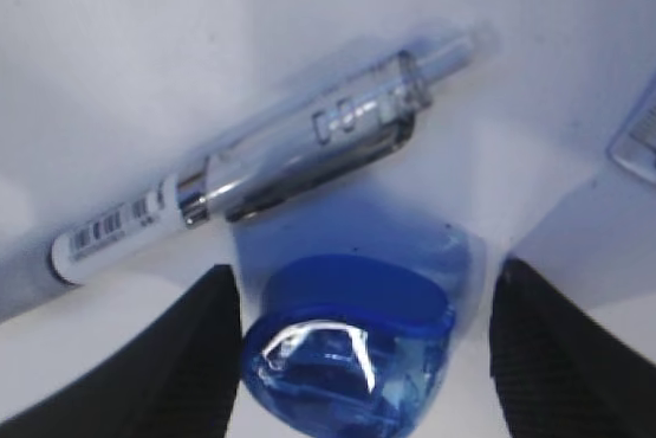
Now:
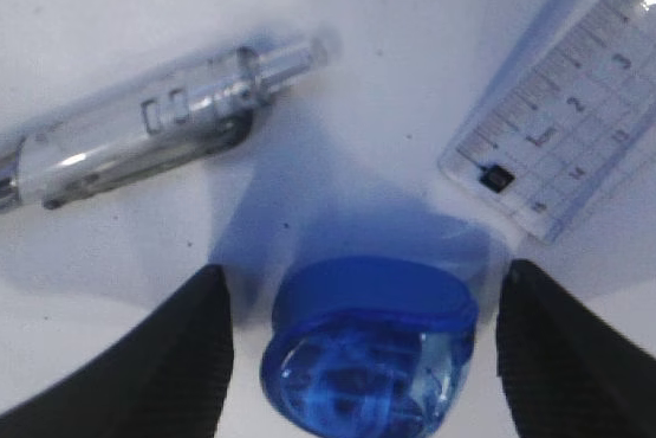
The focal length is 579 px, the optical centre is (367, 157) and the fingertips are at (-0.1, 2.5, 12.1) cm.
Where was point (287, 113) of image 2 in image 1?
[449, 110]
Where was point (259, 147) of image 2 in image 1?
[424, 146]
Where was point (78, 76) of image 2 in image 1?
[256, 92]
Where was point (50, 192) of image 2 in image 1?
[232, 206]
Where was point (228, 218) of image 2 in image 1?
[395, 220]
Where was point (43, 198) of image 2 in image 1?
[226, 211]
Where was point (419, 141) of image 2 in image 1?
[585, 129]
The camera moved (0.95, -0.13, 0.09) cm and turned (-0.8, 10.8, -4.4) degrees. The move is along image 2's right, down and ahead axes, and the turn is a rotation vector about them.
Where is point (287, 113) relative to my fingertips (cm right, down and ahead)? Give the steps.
Same point in image 1: (449, 110)
Lens distortion: small
With the camera's turn undone = (449, 110) rotated by (0.8, -10.8, 4.4) degrees = (343, 105)
Parallax in x = 343 - 287 = 56 px
Pixels from centre = 343 - 367 = -24 px
Depth = (focal length * move right - pixels from centre * move ahead) / parallax = (579 * 0.95 - (-24) * 0.09) / 56 = (550.05 - (-2.16)) / 56 = 552.21 / 56 = 9.9 cm
Right of the camera = (x - centre x) * depth / focal length = (287 - 367) * 9.9 / 579 = -1.4 cm
Down from the camera = (y - centre y) * depth / focal length = (113 - 157) * 9.9 / 579 = -0.8 cm
Offset = (right, down, depth) - fingertips = (-1.4, -0.8, 9.9) - (-0.1, 2.5, 12.1) = (-1.3, -3.3, -2.2) cm
Between the fingers? no
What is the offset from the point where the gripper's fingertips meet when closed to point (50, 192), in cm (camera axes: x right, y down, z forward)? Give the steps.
Same point in image 1: (232, 206)
Lens distortion: small
With the camera's turn undone = (232, 206) rotated by (0.8, -10.8, 4.4) degrees = (107, 185)
Parallax in x = 107 - 50 = 57 px
Pixels from centre = 107 - 367 = -260 px
Depth = (focal length * move right - pixels from centre * move ahead) / parallax = (579 * 0.95 - (-260) * 0.09) / 57 = (550.05 - (-23.4)) / 57 = 573.45 / 57 = 10.1 cm
Right of the camera = (x - centre x) * depth / focal length = (50 - 367) * 10.1 / 579 = -5.5 cm
Down from the camera = (y - centre y) * depth / focal length = (192 - 157) * 10.1 / 579 = 0.6 cm
Offset = (right, down, depth) - fingertips = (-5.5, 0.6, 10.1) - (-0.1, 2.5, 12.1) = (-5.4, -1.9, -2.0) cm
Between the fingers? no
